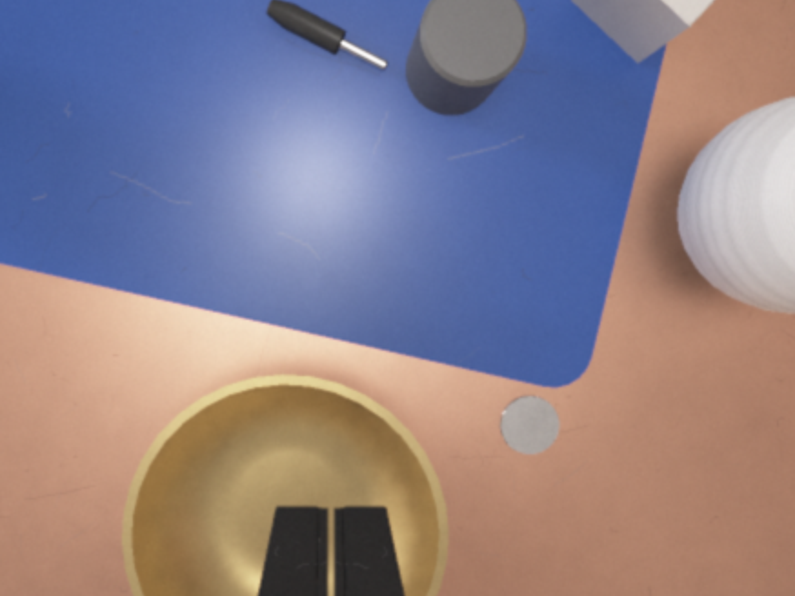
three-part end effector move to the cylinder = Right by 40mm, then up by 80mm, then forward by 116mm.
fingertip distance (the bowl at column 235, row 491) = 115mm.
Image vertical correction to aim the fingers at the plug = Up.
pixel column 475, row 9 relative to gripper = Right by 43mm, then up by 90mm, then forward by 120mm.
camera range to the coin = 228mm.
remaining end effector advance to the plug = 145mm.
pixel column 113, row 397 axial distance ahead of gripper = 104mm.
